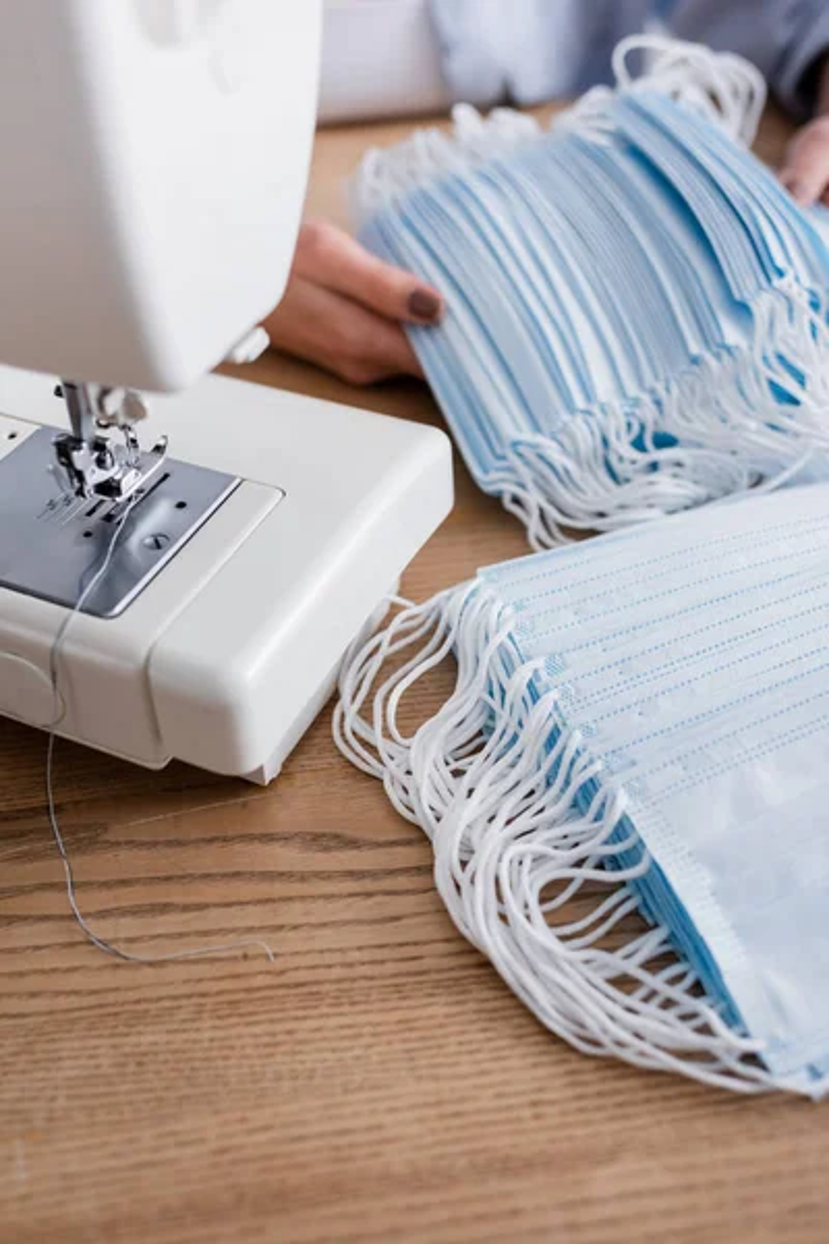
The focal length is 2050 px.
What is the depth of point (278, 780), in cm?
78.1
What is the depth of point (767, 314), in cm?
89.6
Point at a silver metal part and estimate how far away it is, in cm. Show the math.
Pixel: (100, 450)
Edge pixels: (83, 384), (125, 500)
Size in the image = √((125 - 83)² + (500 - 384)²) = 123 px
True size ≈ 4.5 cm
Distance from the camera = focal length × true size / size in the image = 2050 × 4.5 / 123 = 75.0 cm
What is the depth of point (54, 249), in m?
0.657
